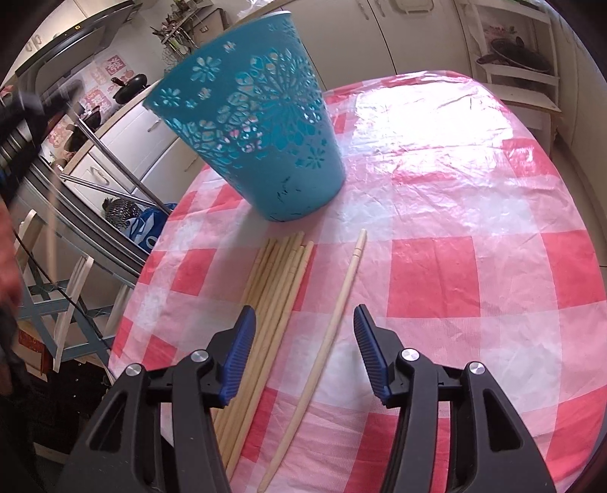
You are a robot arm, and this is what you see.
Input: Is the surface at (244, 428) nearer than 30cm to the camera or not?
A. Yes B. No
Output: A.
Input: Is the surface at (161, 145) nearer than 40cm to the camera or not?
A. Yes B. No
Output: B.
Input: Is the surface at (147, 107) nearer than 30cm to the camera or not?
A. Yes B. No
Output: A.
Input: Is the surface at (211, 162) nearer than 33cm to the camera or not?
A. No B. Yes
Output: B.
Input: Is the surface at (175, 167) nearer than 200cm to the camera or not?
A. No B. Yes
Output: B.
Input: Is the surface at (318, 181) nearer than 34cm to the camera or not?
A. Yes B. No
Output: A.
